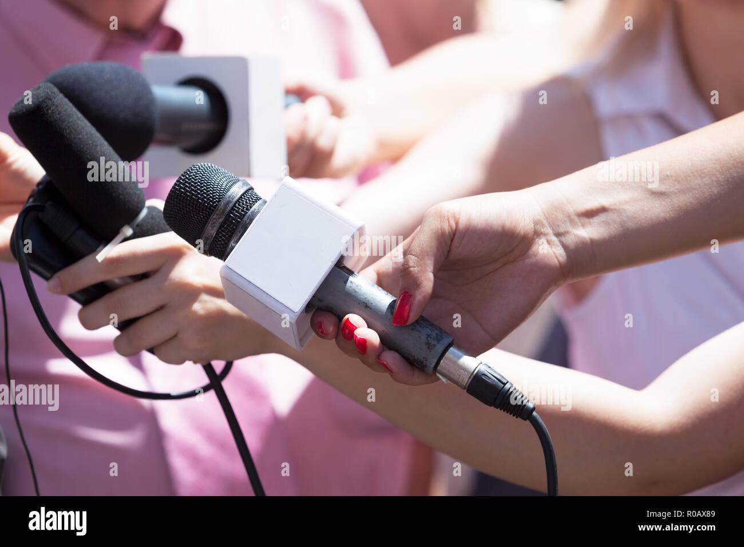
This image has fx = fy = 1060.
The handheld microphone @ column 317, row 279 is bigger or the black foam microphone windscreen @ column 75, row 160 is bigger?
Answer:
The handheld microphone
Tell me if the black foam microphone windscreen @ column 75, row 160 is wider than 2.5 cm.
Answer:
Yes
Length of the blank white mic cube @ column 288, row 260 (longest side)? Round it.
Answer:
8 cm
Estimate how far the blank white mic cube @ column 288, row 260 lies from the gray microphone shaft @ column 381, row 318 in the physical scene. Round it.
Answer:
6 cm
